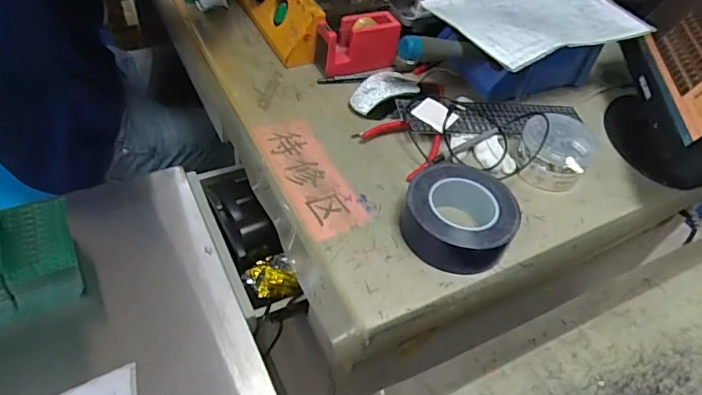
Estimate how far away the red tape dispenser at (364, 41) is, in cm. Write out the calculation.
Edge pixels: (316, 50), (400, 38)
True size ≈ 13.8 cm
Size in the image = sqrt((400 - 316)^2 + (50 - 38)^2) = 85 px
Focal length ≈ 490 px
Distance = focal length * true size / size in the image = 490 * 13.8 / 85 = 79.6 cm
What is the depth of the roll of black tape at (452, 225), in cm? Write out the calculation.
Edge pixels: (399, 219), (521, 219)
True size ≈ 14.4 cm
Size in the image = 521 - 399 = 122 px
Distance = focal length * true size / size in the image = 490 * 14.4 / 122 = 57.8 cm
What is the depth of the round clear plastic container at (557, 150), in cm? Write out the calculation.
Edge pixels: (557, 113), (557, 192)
True size ≈ 11.0 cm
Size in the image = 192 - 113 = 79 px
Distance = focal length * true size / size in the image = 490 * 11.0 / 79 = 68.2 cm
